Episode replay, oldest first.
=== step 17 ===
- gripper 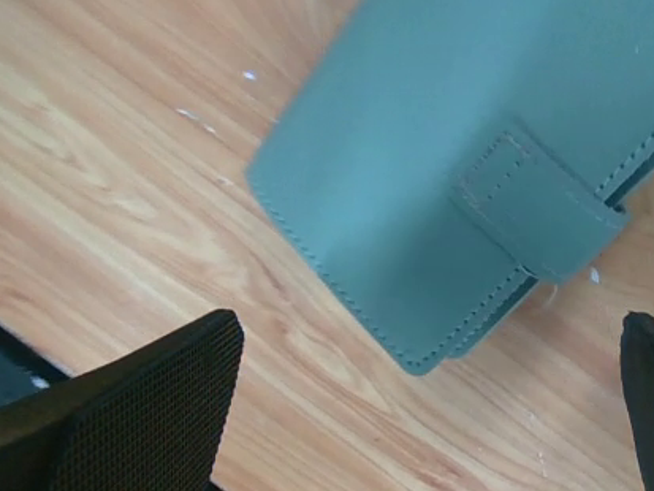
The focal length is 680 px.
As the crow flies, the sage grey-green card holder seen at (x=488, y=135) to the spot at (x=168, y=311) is 13.7 centimetres.
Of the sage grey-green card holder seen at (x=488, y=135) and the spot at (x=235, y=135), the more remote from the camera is the spot at (x=235, y=135).
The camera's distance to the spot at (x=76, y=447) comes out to 9.4 centimetres.
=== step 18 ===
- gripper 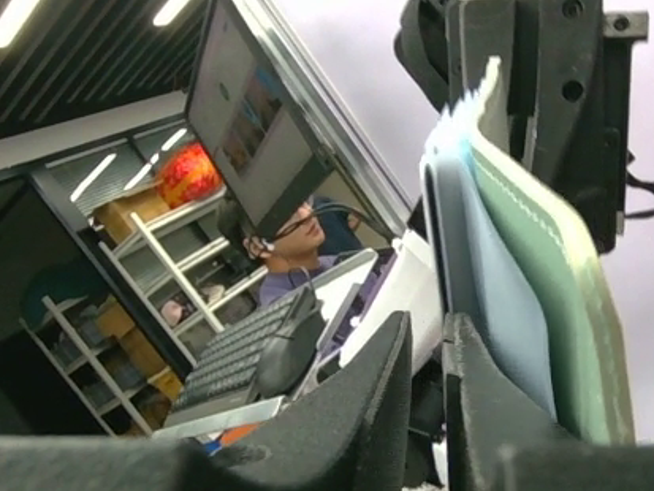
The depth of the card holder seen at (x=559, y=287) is 11.9 centimetres.
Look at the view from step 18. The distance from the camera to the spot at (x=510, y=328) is 13.2 centimetres.
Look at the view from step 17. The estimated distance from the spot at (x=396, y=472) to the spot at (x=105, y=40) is 15.8 centimetres.
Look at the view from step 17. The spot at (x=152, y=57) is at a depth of 20.9 centimetres.
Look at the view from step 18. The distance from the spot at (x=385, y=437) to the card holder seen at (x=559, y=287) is 4.1 centimetres.
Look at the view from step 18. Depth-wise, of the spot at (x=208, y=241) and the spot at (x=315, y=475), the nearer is the spot at (x=315, y=475).
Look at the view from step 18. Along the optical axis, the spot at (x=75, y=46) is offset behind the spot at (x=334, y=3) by 329.0 centimetres.
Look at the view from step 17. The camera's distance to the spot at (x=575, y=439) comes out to 18.3 centimetres.
